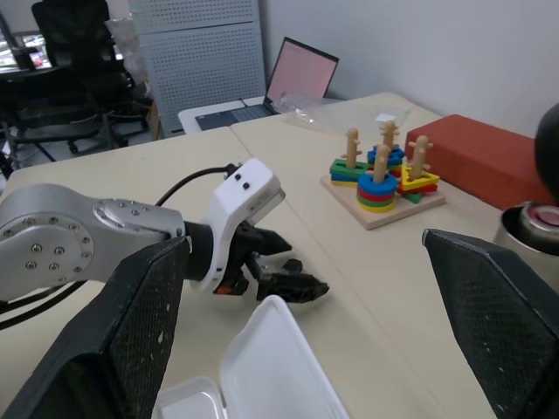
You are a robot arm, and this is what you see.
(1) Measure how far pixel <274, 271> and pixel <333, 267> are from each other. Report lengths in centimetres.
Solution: They're about 10.4 centimetres apart.
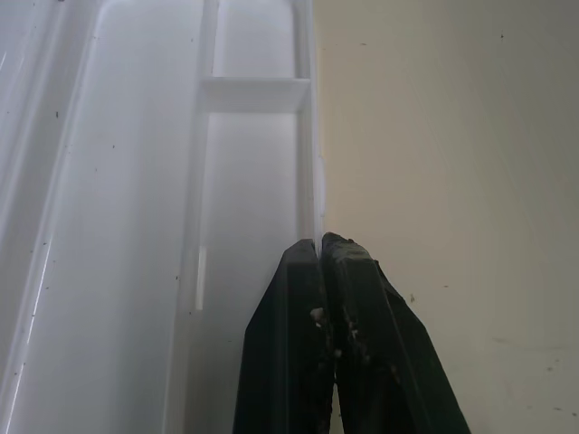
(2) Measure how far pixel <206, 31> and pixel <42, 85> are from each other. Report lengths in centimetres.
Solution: They're about 6.0 centimetres apart.
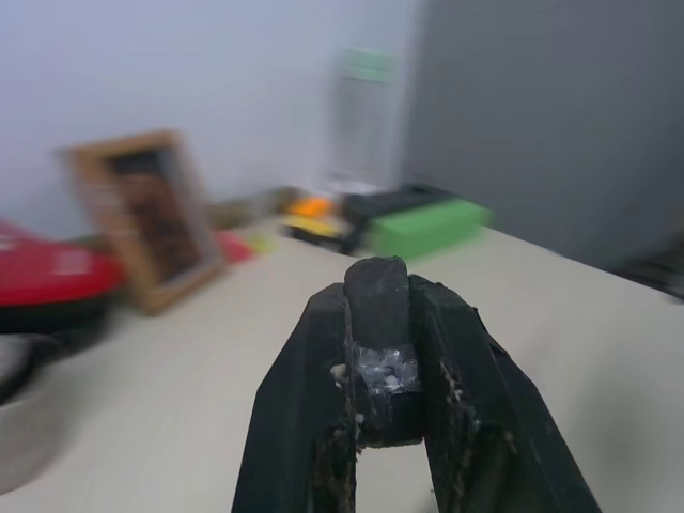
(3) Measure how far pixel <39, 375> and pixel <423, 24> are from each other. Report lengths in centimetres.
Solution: They're about 87.6 centimetres apart.
